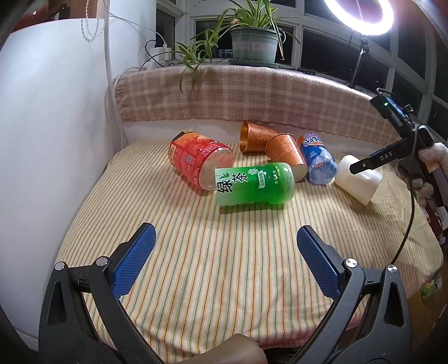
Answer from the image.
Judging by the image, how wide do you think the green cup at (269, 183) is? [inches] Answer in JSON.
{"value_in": 2.1}
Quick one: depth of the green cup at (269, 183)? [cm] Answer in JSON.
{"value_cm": 24.1}
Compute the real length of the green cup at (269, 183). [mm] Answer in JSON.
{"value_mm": 114}
